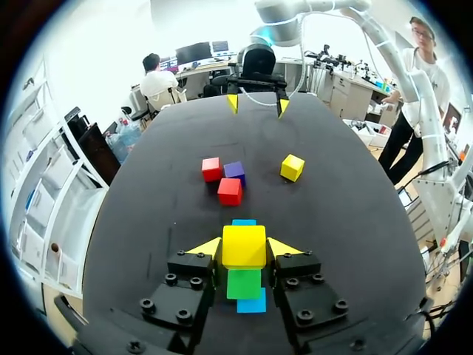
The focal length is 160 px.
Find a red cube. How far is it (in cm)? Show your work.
Location: (230, 190)
Edge pixels: (230, 178), (230, 205)
Span in pixels = 205 - 178 = 27 px
Real span ≈ 4.1 cm
Depth = focal length · real span / span in pixels = 160 · 4.1 / 27 = 24.3 cm
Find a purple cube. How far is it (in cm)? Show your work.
Location: (233, 170)
Edge pixels: (226, 177), (244, 173)
Span in pixels = √((244 - 226)² + (177 - 173)²) = 18 px
Real span ≈ 2.9 cm
Depth = focal length · real span / span in pixels = 160 · 2.9 / 18 = 25.8 cm
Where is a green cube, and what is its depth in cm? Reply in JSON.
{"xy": [244, 285], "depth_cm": 11.7}
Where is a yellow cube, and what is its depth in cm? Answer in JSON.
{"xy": [244, 242], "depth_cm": 9.9}
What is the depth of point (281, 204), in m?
0.24
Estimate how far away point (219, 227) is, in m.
0.22
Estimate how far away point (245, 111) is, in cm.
46.1
